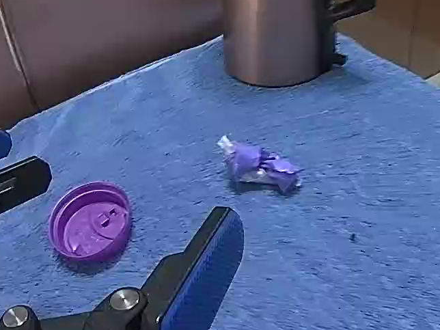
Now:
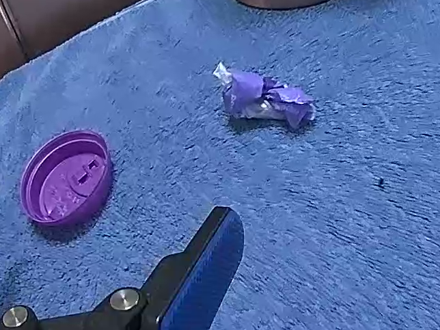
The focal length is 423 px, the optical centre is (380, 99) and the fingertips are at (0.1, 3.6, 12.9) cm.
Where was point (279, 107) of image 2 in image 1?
[272, 175]
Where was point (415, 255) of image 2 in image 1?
[379, 292]
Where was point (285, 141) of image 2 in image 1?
[277, 202]
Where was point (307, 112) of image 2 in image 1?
[294, 179]
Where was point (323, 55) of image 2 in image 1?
[307, 131]
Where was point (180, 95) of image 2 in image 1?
[186, 158]
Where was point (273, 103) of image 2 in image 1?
[268, 171]
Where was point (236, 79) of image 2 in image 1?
[238, 150]
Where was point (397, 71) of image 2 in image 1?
[368, 147]
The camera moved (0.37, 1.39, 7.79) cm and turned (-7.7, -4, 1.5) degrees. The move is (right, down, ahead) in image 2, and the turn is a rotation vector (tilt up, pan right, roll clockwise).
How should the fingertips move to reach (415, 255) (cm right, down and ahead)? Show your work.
Same point in image 1: (379, 292)
Lens distortion: too large to triangulate
Depth ≈ 23.0 cm
Right of the camera ≈ 2.0 cm
Down from the camera ≈ 9.0 cm
From the fingertips = (right, down, depth) - fingertips = (2.0, 9.0, 23.0) - (0.1, 3.6, 12.9) = (1.9, 5.4, 10.1) cm
If I closed now, would that point be between the fingertips? no
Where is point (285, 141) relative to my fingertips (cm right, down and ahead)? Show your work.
Same point in image 1: (277, 202)
Lens distortion: too large to triangulate
Depth ≈ 29.4 cm
Right of the camera = (x - centre x) · depth / focal length = (285 - 380) · 29.4 / 423 = -6.6 cm
Down from the camera = (y - centre y) · depth / focal length = (141 - 99) · 29.4 / 423 = 2.9 cm
From the fingertips = (right, down, depth) - fingertips = (-6.6, 2.9, 29.4) - (0.1, 3.6, 12.9) = (-6.7, -0.7, 16.5) cm
If I closed now, would that point be between the fingertips? no
